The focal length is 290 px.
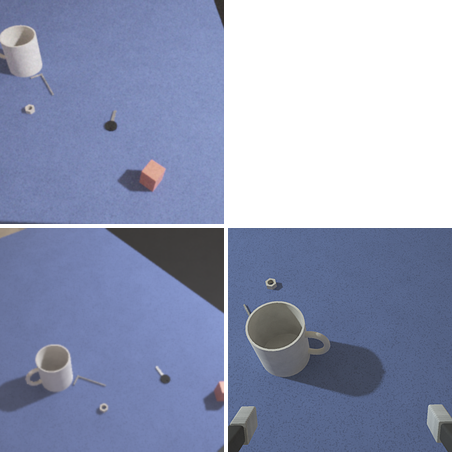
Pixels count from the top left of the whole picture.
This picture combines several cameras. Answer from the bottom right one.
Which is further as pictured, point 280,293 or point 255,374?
point 280,293

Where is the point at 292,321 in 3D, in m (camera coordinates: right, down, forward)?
(-0.078, -0.030, 0.473)

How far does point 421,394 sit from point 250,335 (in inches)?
11.15

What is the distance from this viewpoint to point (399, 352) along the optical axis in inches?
19.71

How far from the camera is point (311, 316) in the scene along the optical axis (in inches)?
21.08

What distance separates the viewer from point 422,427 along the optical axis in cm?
43.9

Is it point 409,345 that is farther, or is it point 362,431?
point 409,345

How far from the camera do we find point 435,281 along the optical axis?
0.58 meters

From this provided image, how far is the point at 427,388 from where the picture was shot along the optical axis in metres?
0.47

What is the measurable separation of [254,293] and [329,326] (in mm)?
165

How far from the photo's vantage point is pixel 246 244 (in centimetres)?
62.5

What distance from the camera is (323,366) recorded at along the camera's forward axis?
0.49 meters

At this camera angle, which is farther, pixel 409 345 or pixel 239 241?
pixel 239 241

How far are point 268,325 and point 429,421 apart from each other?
0.37 m

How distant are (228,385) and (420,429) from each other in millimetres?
312

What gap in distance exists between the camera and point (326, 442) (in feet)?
1.40

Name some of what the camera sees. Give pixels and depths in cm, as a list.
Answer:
- nut [270, 281]: 57.0 cm
- mug [280, 333]: 50.9 cm

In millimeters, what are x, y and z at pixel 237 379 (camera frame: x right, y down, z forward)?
(-170, 64, 475)
